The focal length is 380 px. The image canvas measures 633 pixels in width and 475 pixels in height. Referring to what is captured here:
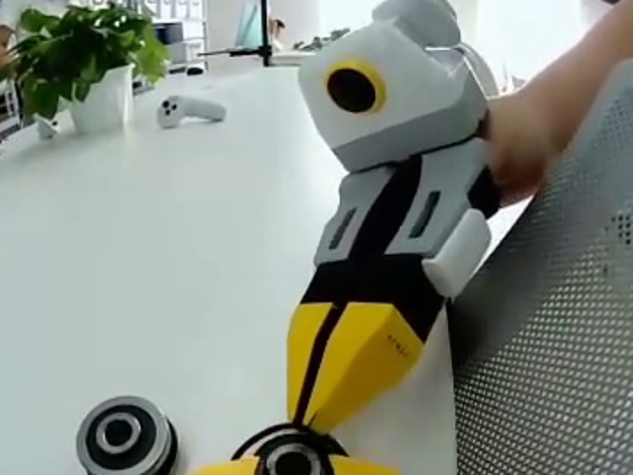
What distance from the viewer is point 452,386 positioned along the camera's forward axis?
0.166 metres

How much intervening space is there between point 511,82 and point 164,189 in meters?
5.151

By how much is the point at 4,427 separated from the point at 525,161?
0.319 m

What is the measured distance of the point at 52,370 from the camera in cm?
16.3

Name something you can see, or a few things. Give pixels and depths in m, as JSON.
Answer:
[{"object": "metal wheel", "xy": [294, 470], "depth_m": 0.114}]

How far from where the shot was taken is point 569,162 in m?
0.163

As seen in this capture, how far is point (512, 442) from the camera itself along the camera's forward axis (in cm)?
14.0

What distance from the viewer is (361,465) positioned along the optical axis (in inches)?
3.94

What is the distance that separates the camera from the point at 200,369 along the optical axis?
174mm

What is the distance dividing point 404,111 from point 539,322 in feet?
0.407

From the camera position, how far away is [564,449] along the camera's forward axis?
0.113m

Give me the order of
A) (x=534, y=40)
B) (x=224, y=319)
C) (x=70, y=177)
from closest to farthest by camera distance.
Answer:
(x=224, y=319)
(x=70, y=177)
(x=534, y=40)

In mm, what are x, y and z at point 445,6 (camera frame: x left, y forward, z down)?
(-59, 145, -110)

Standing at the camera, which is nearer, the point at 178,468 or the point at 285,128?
the point at 178,468

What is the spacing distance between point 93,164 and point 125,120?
28.2 cm

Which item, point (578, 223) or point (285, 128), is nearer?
point (578, 223)

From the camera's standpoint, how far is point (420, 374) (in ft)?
0.569

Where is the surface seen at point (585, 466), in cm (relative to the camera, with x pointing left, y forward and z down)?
(-10.8, 9.8, 8.5)
